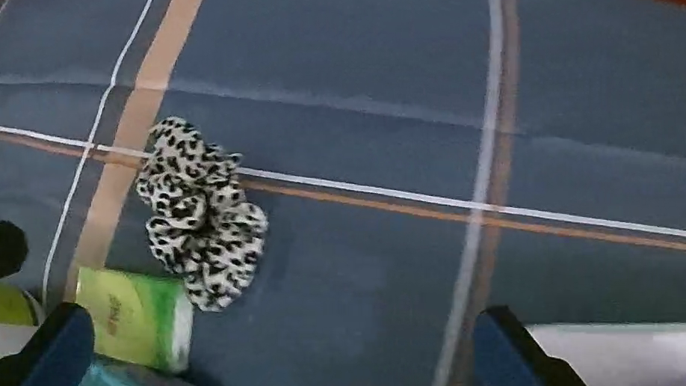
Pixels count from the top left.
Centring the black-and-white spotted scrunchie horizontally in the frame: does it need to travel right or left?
right

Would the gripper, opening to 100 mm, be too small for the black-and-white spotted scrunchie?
no

